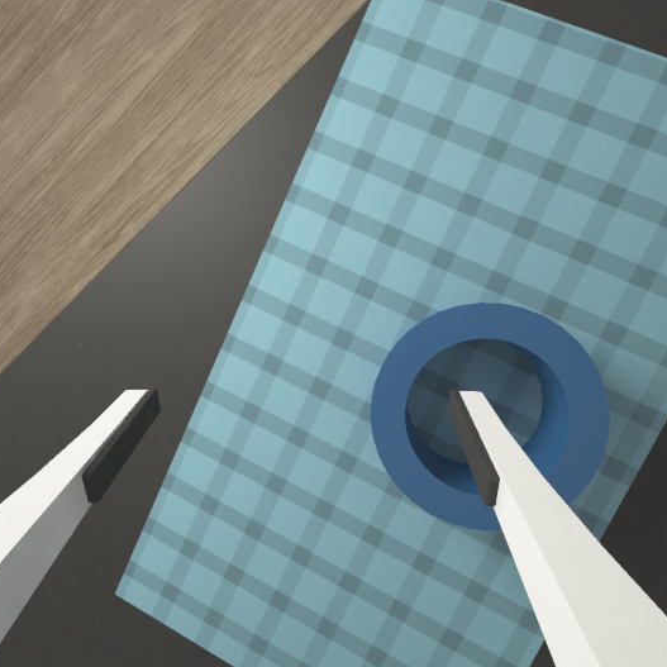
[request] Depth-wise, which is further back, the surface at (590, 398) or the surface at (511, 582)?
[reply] the surface at (511, 582)
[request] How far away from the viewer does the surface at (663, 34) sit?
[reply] 0.245 m
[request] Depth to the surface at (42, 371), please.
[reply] 0.319 m
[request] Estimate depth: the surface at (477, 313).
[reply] 0.220 m
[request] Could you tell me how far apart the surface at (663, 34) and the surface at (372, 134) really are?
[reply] 0.160 m
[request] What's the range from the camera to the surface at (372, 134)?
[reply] 0.273 m
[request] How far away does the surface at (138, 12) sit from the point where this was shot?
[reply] 1.137 m
